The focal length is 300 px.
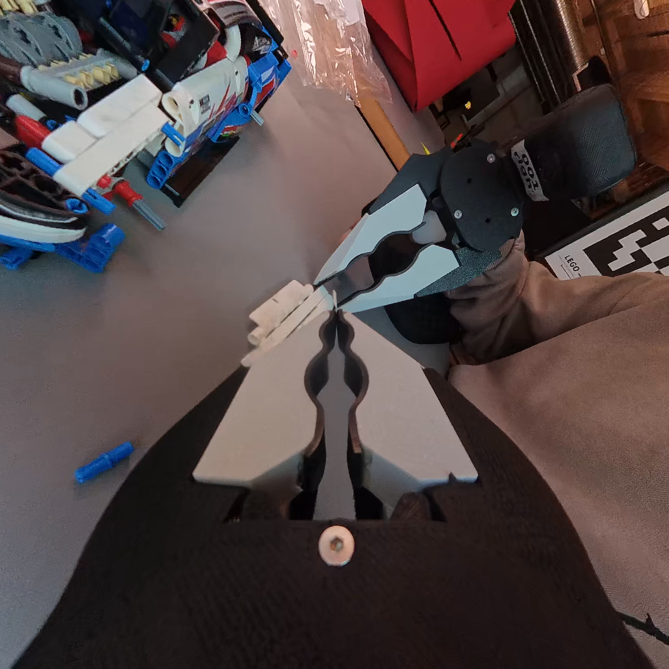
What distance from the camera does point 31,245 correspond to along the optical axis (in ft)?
0.305

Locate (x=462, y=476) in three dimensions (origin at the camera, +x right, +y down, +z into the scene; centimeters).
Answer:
(2.8, 3.1, 6.4)

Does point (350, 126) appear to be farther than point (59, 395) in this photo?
Yes

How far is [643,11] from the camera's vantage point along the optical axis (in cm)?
378.2

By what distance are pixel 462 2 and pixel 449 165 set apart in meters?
0.805

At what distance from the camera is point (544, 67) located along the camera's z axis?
16.105ft

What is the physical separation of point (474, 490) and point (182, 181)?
0.197m

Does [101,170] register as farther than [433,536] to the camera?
Yes

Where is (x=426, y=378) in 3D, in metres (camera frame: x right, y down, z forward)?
(0.029, 0.013, 0.092)

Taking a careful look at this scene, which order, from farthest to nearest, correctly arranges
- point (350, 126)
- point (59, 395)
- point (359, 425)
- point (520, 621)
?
point (350, 126), point (59, 395), point (359, 425), point (520, 621)

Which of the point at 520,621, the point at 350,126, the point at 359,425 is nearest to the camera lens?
the point at 520,621

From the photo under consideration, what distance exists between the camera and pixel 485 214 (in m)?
0.214

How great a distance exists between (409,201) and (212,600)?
22.7 centimetres

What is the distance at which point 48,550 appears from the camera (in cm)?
8.7

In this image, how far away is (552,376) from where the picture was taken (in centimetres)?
29.6

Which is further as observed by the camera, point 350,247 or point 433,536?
point 350,247

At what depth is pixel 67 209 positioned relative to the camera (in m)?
0.093

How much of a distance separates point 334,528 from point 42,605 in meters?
0.094

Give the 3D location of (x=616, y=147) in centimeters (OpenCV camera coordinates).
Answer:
(12.5, -8.3, 13.2)

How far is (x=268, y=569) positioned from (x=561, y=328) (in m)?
0.425

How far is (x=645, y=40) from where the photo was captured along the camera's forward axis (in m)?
4.080

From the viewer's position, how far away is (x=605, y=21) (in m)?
4.528

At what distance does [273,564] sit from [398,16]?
3.380 ft
